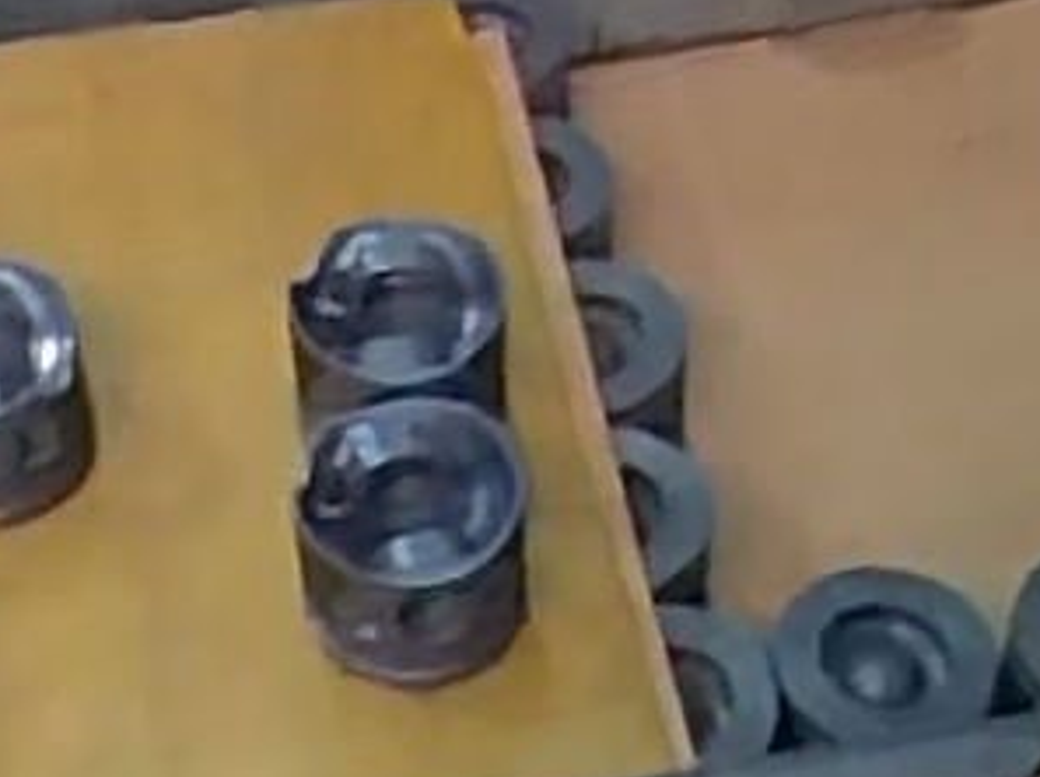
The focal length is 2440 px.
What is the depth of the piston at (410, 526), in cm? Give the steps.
Opposite edges: (416, 396), (413, 692)
Physical size ~ 11.7 cm
Size in pixels = sqrt((416 - 413)**2 + (692 - 396)**2) = 296 px
Depth = focal length * physical size / size in pixels = 2440 * 11.7 / 296 = 96.4 cm
